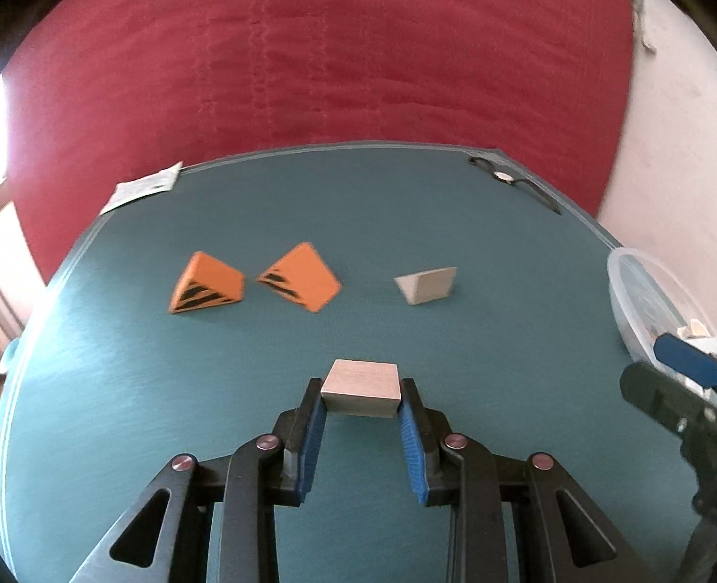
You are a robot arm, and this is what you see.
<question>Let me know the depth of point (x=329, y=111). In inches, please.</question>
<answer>About 17.6 inches</answer>
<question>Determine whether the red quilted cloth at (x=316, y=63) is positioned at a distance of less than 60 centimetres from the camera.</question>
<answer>Yes</answer>
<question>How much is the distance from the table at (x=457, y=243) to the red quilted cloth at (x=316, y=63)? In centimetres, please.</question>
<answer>About 40.5 centimetres</answer>
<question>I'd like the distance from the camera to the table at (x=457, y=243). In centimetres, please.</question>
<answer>About 25.2 centimetres</answer>
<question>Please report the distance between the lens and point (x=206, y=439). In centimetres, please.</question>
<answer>About 12.2 centimetres</answer>
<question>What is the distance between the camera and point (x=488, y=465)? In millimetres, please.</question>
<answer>About 62 millimetres</answer>
